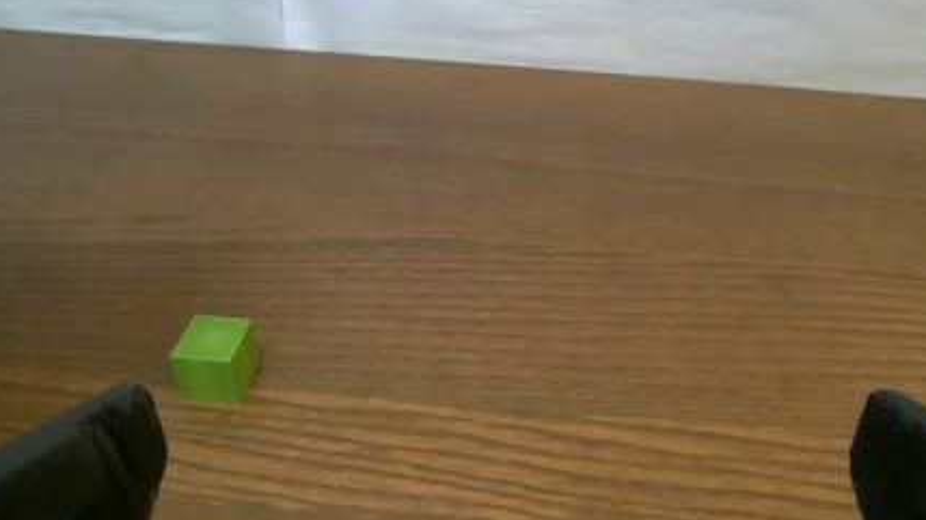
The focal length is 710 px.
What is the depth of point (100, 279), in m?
0.374
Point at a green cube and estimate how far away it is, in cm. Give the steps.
Pixel: (216, 354)
Edges: (171, 358), (260, 358)
Apparent size = 260 - 171 = 89 px
Physical size ≈ 3.7 cm
Depth = focal length * physical size / apparent size = 710 * 3.7 / 89 = 29.5 cm
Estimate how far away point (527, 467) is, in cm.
28.9
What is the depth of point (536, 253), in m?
0.410
